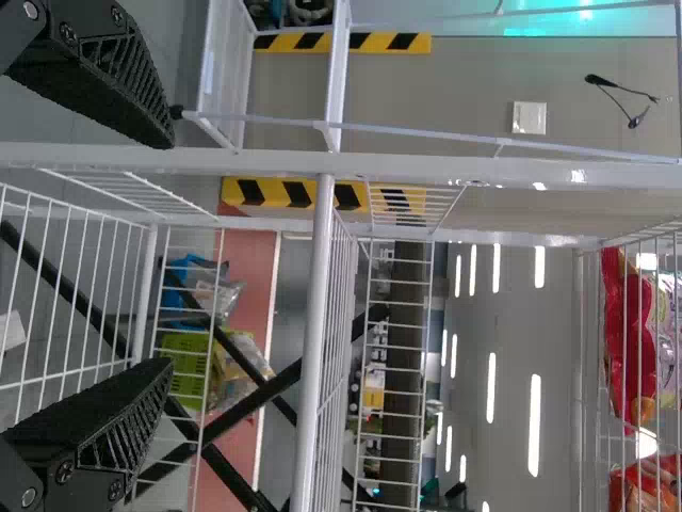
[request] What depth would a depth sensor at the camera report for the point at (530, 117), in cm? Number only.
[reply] 154
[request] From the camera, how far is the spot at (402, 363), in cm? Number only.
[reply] 53
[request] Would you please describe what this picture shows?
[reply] The picture, which appears turned on its side, shows two black gripper fingers in front of white wire racks, with colourful packages on the right and rows of bright ceiling lights in the background.
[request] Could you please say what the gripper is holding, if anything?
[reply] The gripper isn't holding anything between its fingers.
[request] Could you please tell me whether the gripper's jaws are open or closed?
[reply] The gripper's jaws are open, with a wide gap between them.
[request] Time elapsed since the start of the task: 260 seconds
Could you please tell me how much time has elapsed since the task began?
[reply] 260 seconds
